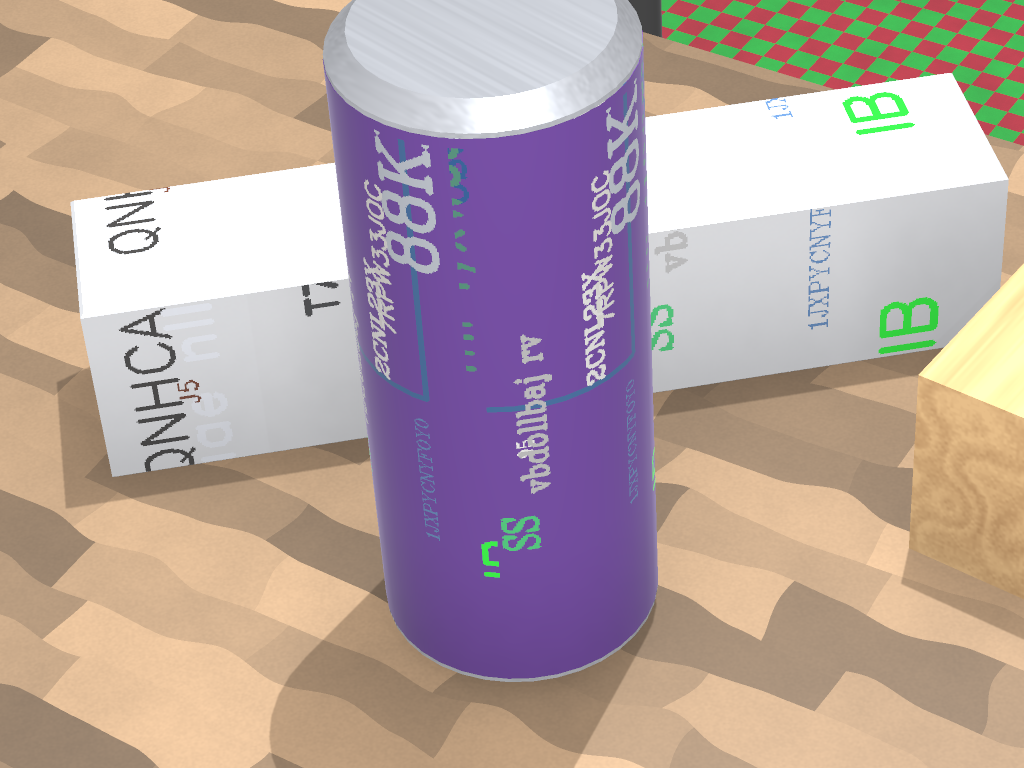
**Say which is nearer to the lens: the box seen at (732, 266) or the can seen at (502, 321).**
the can

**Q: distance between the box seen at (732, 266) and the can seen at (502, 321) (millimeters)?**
~115 mm

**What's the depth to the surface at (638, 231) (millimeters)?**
~465 mm

